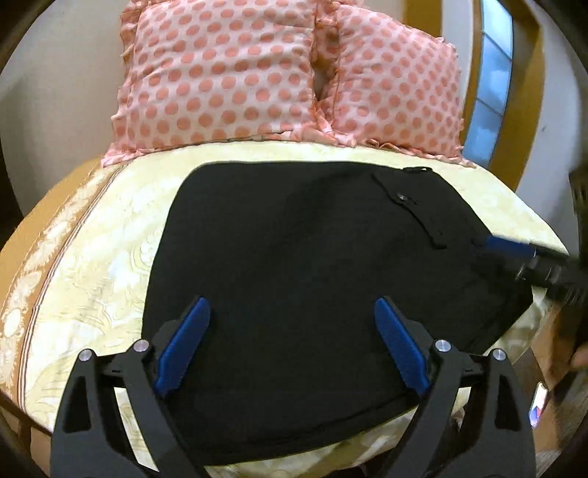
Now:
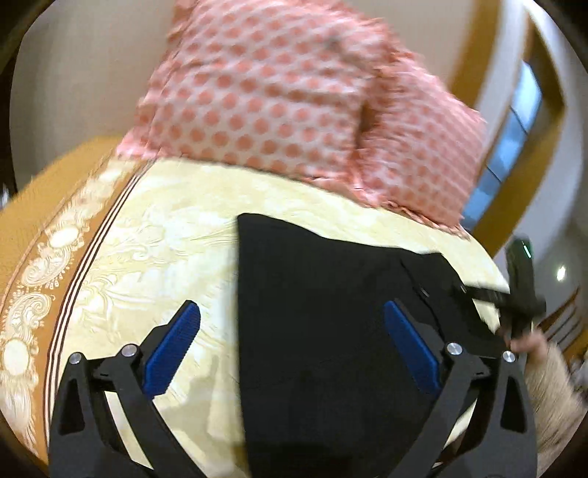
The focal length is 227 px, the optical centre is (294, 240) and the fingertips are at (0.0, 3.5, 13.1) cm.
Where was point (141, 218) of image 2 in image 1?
[115, 199]
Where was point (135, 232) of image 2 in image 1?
[109, 209]
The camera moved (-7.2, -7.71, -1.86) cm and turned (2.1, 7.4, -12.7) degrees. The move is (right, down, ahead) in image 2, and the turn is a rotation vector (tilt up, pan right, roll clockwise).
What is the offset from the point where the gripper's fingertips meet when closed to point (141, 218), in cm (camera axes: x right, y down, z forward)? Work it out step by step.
Match in image 1: (115, 199)
Lens distortion: too large to triangulate
Depth by eye ≈ 22.2 cm
Right of the camera ≈ -18.0 cm
Down from the camera ≈ -2.5 cm
From the fingertips = (right, down, depth) - fingertips = (-18.0, -2.5, 22.2) - (0.0, 3.5, 13.1) = (-18.0, -6.0, 9.1) cm
Between the fingers? no
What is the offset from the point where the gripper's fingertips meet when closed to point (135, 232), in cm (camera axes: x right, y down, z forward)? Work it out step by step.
Match in image 1: (109, 209)
Lens distortion: too large to triangulate
Depth by eye ≈ 20.5 cm
Right of the camera ≈ -17.5 cm
Down from the camera ≈ -0.8 cm
From the fingertips = (right, down, depth) - fingertips = (-17.5, -0.8, 20.5) - (0.0, 3.5, 13.1) = (-17.5, -4.3, 7.4) cm
Between the fingers? no
